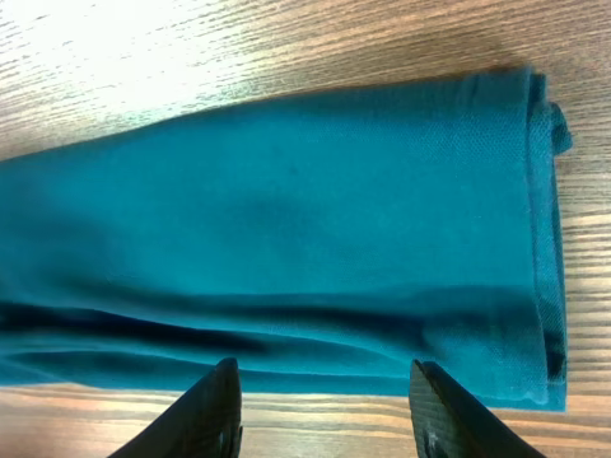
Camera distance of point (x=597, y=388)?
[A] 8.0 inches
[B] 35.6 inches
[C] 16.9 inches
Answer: [A] 8.0 inches
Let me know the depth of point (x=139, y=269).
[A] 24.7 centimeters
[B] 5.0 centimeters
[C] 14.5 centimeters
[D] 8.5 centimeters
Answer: [A] 24.7 centimeters
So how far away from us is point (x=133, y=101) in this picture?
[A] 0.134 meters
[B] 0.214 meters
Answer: [B] 0.214 meters
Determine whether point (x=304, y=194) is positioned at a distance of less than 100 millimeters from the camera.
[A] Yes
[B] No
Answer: [B] No
